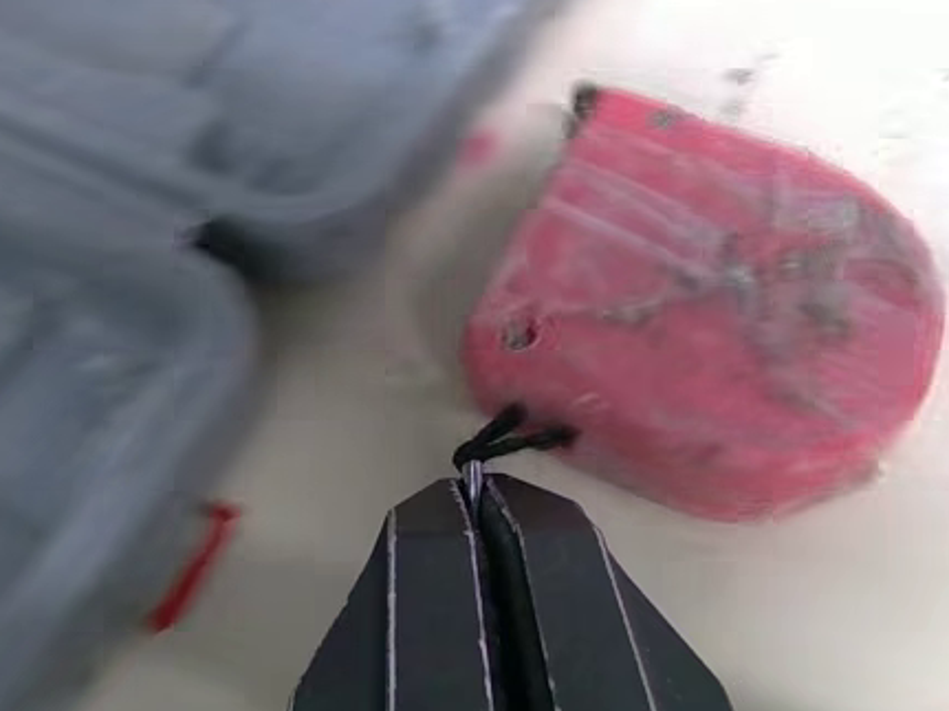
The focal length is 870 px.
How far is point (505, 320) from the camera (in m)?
0.105
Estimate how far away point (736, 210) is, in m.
0.111
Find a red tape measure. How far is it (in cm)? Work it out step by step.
Position in the image: (705, 333)
Endpoints: (518, 227), (914, 414)
Size in pixels = sqrt((914 - 518)**2 + (414 - 227)**2) = 438 px
Real size ~ 5.2 cm
Distance = focal length * real size / size in pixels = 870 * 5.2 / 438 = 10.3 cm
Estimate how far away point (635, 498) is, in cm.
11.6
